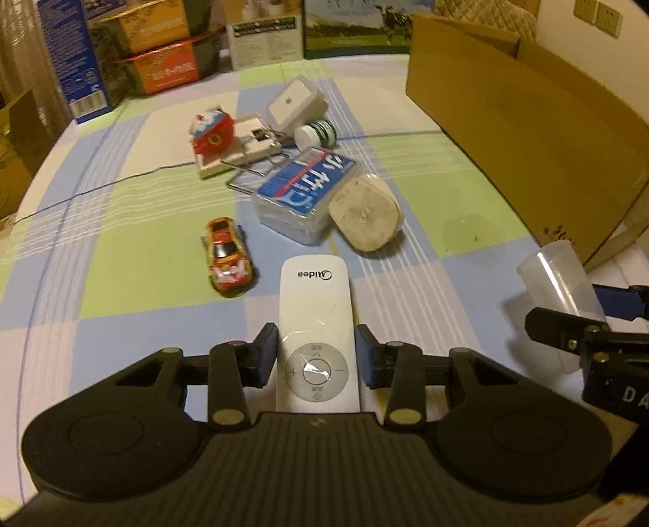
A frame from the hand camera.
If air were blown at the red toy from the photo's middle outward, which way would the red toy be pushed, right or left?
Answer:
left
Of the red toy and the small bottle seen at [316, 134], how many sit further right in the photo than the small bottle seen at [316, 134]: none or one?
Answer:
none
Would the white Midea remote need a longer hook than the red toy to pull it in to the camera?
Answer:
no
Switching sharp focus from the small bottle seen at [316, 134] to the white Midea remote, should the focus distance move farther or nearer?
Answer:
nearer
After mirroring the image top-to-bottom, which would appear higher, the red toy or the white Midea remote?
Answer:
the white Midea remote
